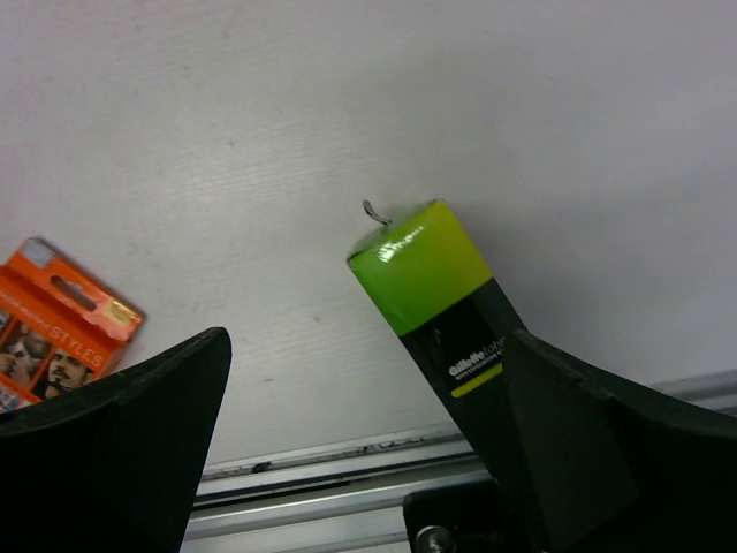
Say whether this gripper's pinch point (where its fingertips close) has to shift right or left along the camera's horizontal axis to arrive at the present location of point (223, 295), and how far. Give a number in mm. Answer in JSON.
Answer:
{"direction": "left", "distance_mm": 97}

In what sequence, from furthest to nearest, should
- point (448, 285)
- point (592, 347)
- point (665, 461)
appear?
point (592, 347) → point (448, 285) → point (665, 461)

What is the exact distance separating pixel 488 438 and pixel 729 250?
0.221 m

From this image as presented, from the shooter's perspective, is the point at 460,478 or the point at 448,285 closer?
the point at 448,285

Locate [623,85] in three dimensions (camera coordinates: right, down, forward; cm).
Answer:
(16.5, -12.1, 28.7)

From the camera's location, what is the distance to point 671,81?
0.938 feet

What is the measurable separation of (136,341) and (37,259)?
8.6cm

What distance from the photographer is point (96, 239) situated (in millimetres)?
314

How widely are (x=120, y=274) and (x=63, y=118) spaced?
111mm

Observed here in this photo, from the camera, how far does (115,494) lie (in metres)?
0.084

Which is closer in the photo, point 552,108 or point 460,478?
point 552,108

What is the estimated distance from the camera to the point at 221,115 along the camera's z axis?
29.9cm

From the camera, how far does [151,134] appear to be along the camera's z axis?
0.303m

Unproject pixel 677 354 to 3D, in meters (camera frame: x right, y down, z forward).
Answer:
(0.215, 0.055, 0.310)

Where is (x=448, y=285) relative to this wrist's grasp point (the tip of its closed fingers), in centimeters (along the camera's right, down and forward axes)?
(4.0, -1.4, 5.6)

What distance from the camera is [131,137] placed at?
11.94 inches

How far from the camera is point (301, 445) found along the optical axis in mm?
332

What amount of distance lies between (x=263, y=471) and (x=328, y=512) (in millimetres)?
58

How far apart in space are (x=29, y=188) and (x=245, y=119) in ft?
0.526

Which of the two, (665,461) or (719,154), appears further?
(719,154)

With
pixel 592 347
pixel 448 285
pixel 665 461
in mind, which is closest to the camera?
pixel 665 461

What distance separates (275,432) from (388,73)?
0.261 meters

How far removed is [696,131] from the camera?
289 millimetres

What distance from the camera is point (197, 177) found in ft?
1.003

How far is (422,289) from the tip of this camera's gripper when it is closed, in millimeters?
65

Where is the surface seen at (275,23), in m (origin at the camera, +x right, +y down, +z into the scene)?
(-0.058, -0.162, 0.290)

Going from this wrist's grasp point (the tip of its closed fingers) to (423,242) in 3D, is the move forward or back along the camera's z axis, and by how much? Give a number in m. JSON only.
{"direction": "forward", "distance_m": 0.056}
